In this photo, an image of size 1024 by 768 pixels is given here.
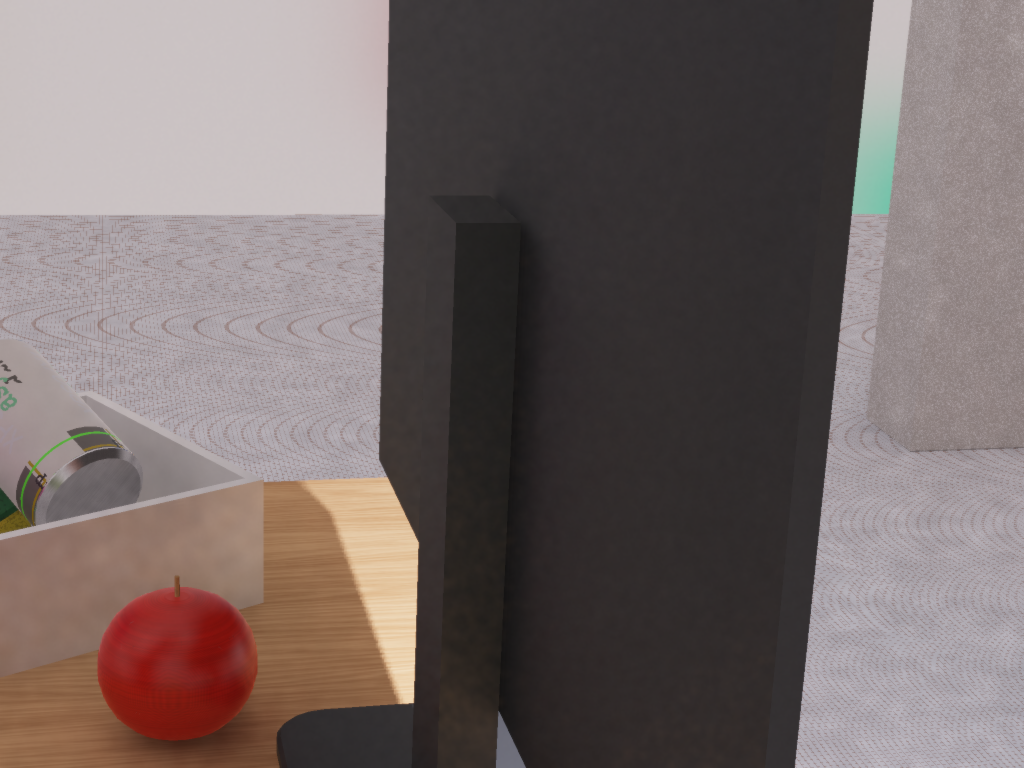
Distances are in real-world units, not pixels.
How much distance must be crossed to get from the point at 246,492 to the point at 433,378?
0.290 m

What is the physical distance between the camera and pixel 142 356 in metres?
3.822

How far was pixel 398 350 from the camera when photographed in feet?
3.037

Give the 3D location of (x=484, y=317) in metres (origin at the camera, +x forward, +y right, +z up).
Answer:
(0.652, -0.011, 0.025)

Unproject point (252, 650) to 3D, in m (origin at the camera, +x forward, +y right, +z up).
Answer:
(0.816, -0.124, -0.127)

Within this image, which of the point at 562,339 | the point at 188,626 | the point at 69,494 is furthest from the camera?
the point at 69,494

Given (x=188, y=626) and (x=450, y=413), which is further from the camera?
(x=188, y=626)

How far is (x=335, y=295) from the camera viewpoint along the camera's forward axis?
4.436 meters

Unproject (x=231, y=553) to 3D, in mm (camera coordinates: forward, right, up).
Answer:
(952, -156, -95)

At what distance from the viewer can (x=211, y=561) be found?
944 mm

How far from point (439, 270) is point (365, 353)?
3.268 meters

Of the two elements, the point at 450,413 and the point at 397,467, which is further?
the point at 397,467

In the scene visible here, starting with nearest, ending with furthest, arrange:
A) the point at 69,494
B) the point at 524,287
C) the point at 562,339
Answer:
the point at 562,339 < the point at 524,287 < the point at 69,494

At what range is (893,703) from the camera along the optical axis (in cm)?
236.1

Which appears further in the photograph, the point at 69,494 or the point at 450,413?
the point at 69,494

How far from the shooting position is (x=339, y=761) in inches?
31.00

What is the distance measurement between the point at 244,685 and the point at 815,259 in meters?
0.496

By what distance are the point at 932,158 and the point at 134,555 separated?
103.74 inches

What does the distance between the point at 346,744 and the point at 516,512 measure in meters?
0.196

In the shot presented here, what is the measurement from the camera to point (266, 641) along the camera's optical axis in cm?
92.7

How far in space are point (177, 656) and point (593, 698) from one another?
0.926 ft

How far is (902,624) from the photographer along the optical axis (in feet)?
8.579

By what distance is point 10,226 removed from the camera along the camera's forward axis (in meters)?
5.065
